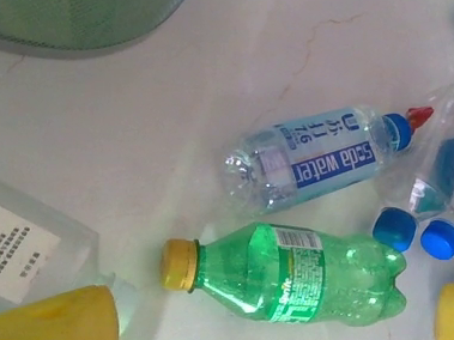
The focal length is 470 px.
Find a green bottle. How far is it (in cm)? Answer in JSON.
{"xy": [276, 273], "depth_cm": 27.5}
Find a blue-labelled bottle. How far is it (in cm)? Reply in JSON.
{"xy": [292, 162], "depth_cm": 30.1}
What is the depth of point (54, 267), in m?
0.22
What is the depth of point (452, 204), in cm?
39.8
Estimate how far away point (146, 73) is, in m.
0.33
